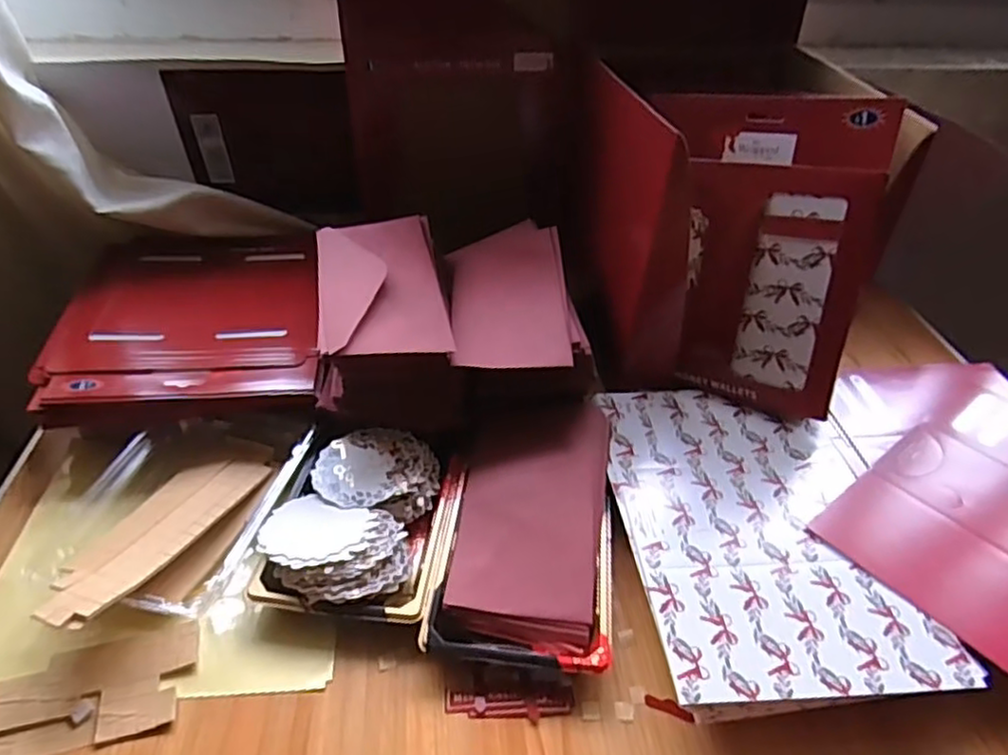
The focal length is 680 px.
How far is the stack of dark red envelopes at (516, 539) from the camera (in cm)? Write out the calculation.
Endpoints: (539, 407), (517, 642)
Physical size ≈ 16.5 cm
Size in the image = √((539 - 517)² + (642 - 407)²) = 236 px
Depth = focal length · physical size / size in the image = 680 · 16.5 / 236 = 47.5 cm
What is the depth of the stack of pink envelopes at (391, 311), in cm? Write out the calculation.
Endpoints: (404, 217), (404, 429)
Physical size ≈ 17.5 cm
Size in the image = 429 - 217 = 212 px
Depth = focal length · physical size / size in the image = 680 · 17.5 / 212 = 56.1 cm
